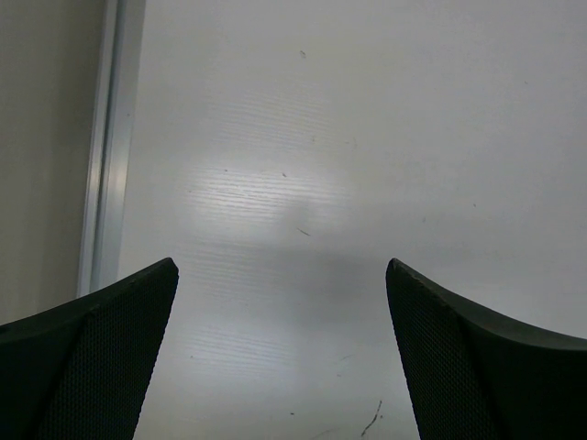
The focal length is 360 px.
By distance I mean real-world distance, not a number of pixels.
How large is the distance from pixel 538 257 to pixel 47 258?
0.475 metres

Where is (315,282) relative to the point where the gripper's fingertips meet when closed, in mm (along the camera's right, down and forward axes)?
(27, 40, 195)

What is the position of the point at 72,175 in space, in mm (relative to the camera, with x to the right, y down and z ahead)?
(-215, -47, 348)

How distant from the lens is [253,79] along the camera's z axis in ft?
1.112

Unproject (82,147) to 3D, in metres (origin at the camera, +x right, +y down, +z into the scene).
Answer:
(-0.206, -0.074, 0.348)

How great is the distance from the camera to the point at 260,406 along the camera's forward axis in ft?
1.142

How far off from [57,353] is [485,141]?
36.9cm

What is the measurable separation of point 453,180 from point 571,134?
122 millimetres

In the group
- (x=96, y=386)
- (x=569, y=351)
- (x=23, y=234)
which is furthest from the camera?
(x=23, y=234)

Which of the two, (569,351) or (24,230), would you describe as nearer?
(569,351)

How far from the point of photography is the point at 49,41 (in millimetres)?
346

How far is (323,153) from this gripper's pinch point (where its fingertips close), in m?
0.211

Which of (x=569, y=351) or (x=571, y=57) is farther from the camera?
(x=571, y=57)

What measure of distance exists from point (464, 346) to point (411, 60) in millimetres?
325

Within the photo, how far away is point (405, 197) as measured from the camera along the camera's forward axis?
13.48 inches

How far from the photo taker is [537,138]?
1.119 ft

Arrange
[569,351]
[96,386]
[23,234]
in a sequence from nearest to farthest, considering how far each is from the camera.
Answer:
[569,351], [96,386], [23,234]

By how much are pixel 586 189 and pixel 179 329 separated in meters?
0.414

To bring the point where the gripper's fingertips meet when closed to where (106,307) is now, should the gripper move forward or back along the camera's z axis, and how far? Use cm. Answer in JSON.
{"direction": "back", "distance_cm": 5.6}

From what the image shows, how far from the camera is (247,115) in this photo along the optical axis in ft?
1.115

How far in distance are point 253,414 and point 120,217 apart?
0.756 ft

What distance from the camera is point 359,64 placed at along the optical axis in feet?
1.112

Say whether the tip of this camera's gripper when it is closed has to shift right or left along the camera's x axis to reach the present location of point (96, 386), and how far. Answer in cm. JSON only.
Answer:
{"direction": "left", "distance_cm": 4.3}

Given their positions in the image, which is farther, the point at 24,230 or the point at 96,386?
the point at 24,230

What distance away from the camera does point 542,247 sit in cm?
34.4

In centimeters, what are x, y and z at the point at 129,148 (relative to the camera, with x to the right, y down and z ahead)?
(-15.7, -7.2, 34.3)

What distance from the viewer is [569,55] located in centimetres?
33.9
